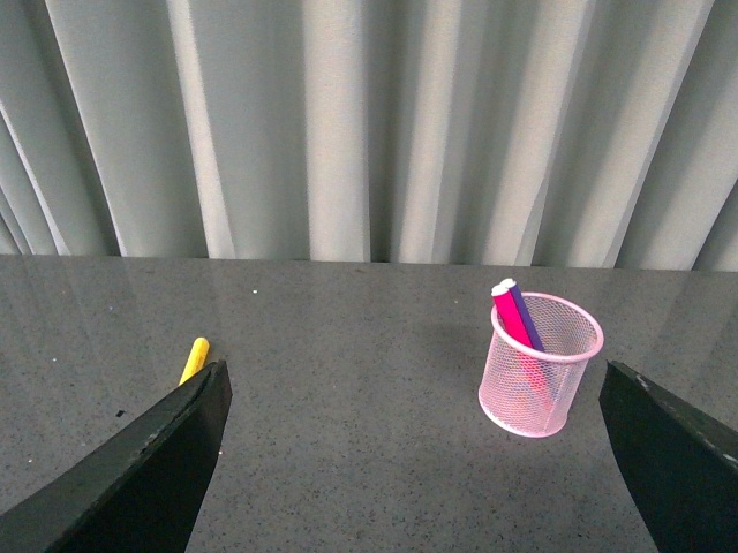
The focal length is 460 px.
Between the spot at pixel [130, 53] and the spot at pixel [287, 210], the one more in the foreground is the spot at pixel [130, 53].
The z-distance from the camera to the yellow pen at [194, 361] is forty-six centimetres.
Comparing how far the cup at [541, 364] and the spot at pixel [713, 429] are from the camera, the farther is the cup at [541, 364].
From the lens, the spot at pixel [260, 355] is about forty-eight centimetres away.
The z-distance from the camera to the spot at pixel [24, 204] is sixty-one centimetres.
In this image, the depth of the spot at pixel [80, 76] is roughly fifty-one centimetres.
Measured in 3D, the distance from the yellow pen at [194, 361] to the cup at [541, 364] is thirty-two centimetres.
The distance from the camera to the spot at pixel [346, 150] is fifty-six centimetres.
